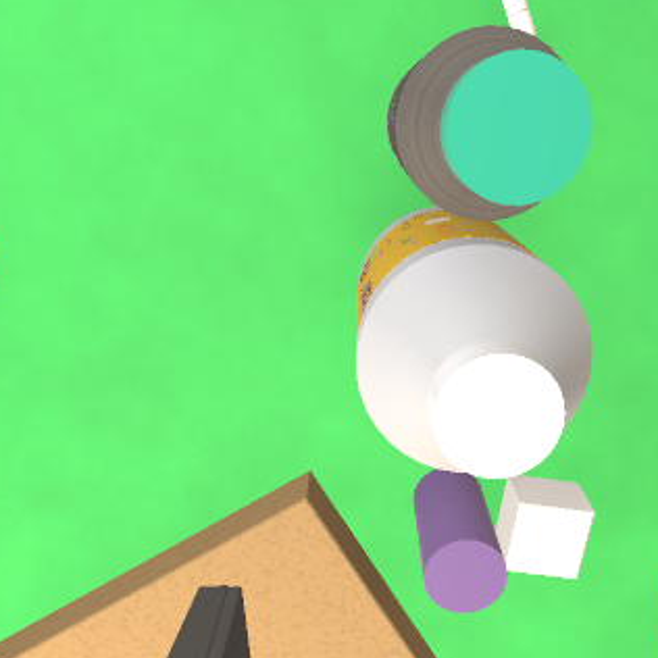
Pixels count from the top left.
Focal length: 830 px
Distance of the bottle @ column 465, row 342 from the lens? 197 mm
How much distance separates the camera from the spot at pixel column 230, row 377? 331 mm
How far is the cylinder @ column 457, row 542 from where the picture was taken? 275 mm
how far between the cube @ column 544, row 525 and the cylinder @ column 457, row 542 52 mm
Based on this photo, what's the distance between the spot at pixel column 330, row 290 and the bottle @ column 465, row 342? 129 mm
The spot at pixel column 459, row 311 is it farther from camera than the spot at pixel column 3, row 446? No
